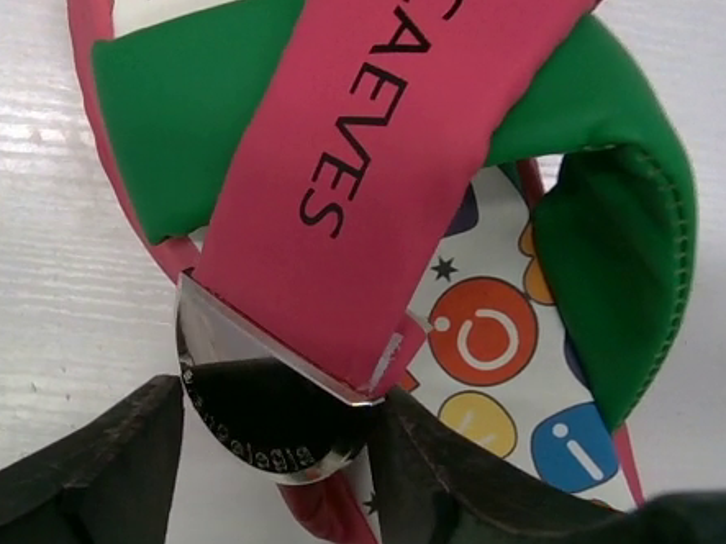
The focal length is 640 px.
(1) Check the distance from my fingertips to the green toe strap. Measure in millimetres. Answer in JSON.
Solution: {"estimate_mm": 70}
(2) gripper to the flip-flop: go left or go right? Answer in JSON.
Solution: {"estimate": "right"}
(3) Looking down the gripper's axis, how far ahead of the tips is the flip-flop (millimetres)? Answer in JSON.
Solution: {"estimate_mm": 18}
